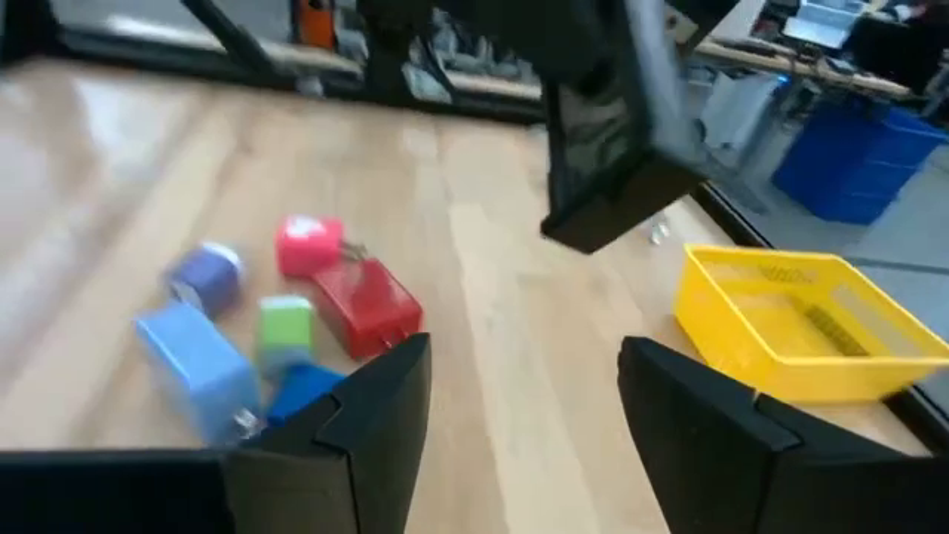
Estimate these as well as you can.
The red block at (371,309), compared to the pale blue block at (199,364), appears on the right side in the image.
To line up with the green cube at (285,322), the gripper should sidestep left.
